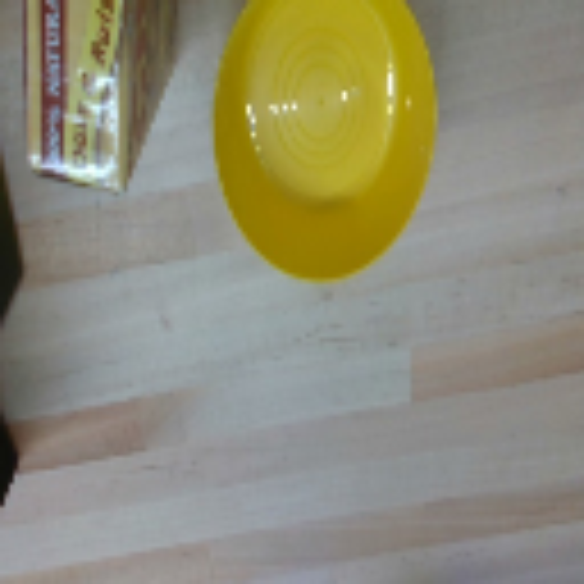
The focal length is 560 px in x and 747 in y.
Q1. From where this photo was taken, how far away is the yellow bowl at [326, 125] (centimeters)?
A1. 36.0 centimetres

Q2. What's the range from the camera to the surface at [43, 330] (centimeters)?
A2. 40.0 centimetres

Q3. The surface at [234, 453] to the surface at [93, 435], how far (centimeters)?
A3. 10.7 centimetres

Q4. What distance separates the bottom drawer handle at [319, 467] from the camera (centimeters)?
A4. I can't see the bottom drawer handle here.

